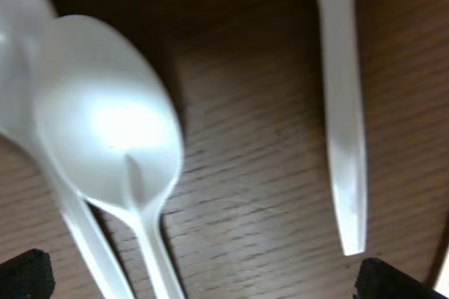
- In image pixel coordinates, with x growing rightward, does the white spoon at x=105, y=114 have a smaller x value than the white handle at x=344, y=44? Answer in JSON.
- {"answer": "yes"}
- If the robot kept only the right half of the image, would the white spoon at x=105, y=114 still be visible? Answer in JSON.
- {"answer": "no"}
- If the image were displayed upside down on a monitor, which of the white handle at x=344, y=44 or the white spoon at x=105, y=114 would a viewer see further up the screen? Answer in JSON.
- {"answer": "the white spoon"}
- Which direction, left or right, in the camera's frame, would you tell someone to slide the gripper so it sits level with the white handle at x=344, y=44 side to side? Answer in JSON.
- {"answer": "right"}
